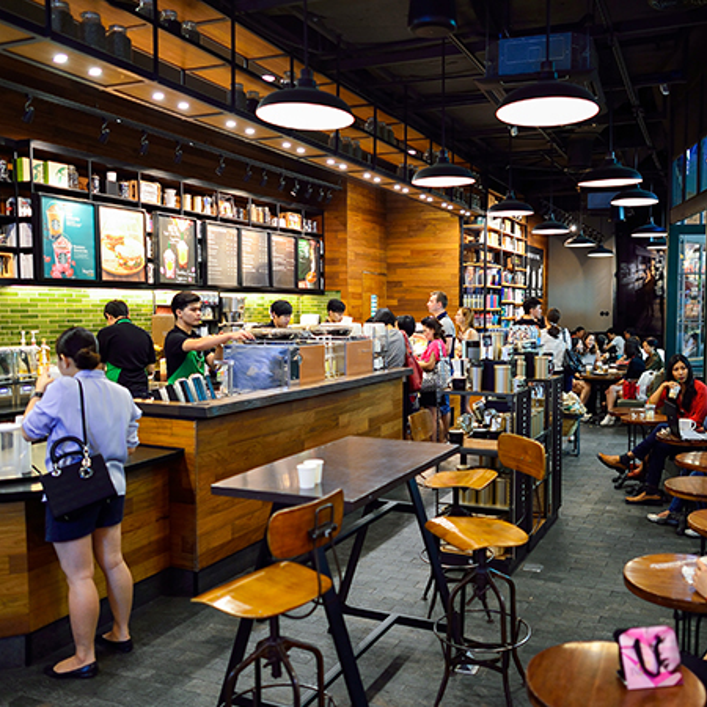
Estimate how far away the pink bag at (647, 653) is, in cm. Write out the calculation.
Opposite edges: (619, 657), (681, 657)
Actual span ≈ 16.9 cm
Span in the image = 681 - 619 = 62 px
Focal length ≈ 690 px
Depth = focal length × actual span / span in the image = 690 × 16.9 / 62 = 188.1 cm
